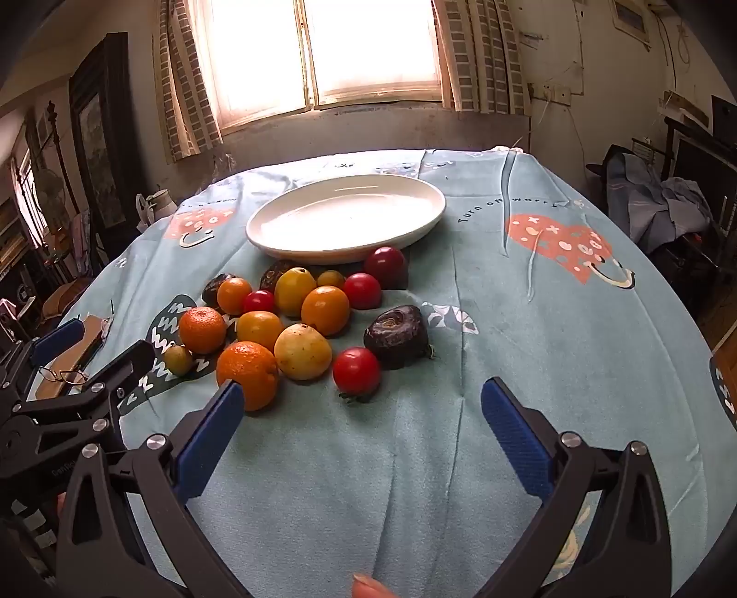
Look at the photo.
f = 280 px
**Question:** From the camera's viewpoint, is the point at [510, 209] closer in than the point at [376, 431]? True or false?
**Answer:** False.

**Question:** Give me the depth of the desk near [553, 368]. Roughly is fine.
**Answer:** 6 inches.

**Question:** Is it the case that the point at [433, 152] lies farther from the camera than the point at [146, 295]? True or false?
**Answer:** True.

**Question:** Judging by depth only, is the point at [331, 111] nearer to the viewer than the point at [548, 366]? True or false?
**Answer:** False.

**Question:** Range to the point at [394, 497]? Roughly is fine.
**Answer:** 5 inches.

